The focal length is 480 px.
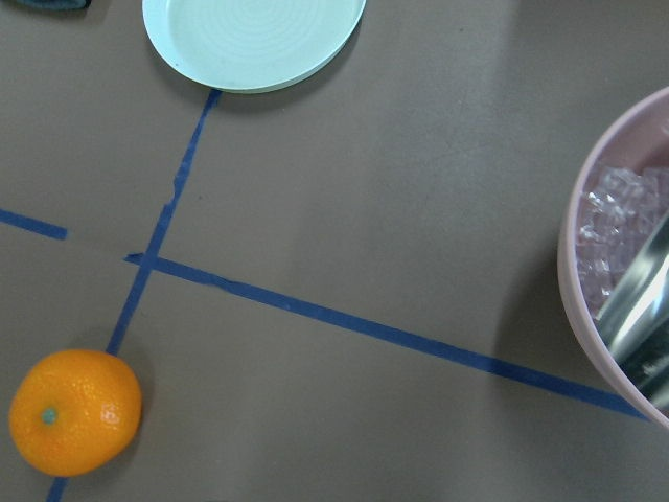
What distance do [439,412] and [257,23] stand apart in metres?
0.331

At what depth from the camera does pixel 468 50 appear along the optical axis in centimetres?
37.5

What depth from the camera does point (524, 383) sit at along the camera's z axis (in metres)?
0.314

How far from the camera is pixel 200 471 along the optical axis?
0.323m

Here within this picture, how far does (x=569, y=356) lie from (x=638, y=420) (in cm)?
5.5

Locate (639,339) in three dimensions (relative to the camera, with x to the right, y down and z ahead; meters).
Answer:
(0.158, 0.047, 0.252)

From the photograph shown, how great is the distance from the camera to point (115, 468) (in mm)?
329

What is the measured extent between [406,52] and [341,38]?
0.052m

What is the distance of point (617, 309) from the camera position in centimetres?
25.3

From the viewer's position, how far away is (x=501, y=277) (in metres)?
0.332

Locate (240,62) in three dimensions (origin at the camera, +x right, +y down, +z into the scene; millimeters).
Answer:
(-76, -150, 387)

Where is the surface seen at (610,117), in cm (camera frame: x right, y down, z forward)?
(20.0, -9.6, 35.0)

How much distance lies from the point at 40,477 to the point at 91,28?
361mm

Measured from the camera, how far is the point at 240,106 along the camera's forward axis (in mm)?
386

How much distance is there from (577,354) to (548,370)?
0.073 ft

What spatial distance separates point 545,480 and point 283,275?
0.704ft

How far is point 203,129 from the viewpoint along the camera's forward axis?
384 mm

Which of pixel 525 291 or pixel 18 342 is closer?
pixel 525 291

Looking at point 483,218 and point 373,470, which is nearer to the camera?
point 373,470

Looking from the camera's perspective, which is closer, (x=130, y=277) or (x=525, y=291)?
(x=525, y=291)

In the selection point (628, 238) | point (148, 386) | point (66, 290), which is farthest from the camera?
point (66, 290)

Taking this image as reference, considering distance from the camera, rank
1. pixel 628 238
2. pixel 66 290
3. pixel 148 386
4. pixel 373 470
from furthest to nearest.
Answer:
pixel 66 290 → pixel 148 386 → pixel 373 470 → pixel 628 238

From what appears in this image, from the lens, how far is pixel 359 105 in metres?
0.374
